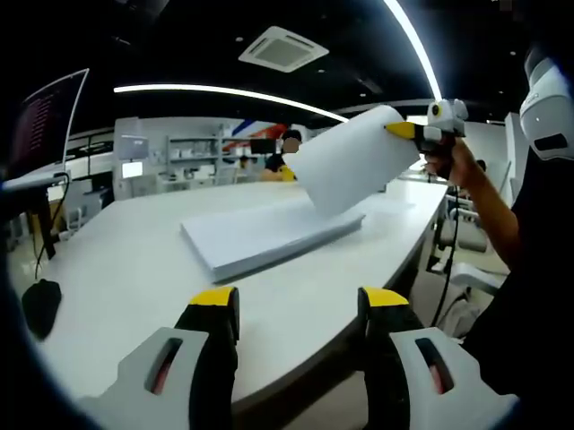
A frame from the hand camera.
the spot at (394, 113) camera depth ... 0.25 metres
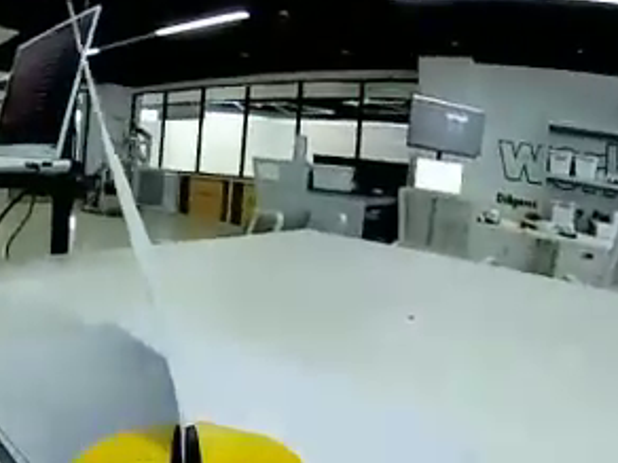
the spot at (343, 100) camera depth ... 5.39 metres
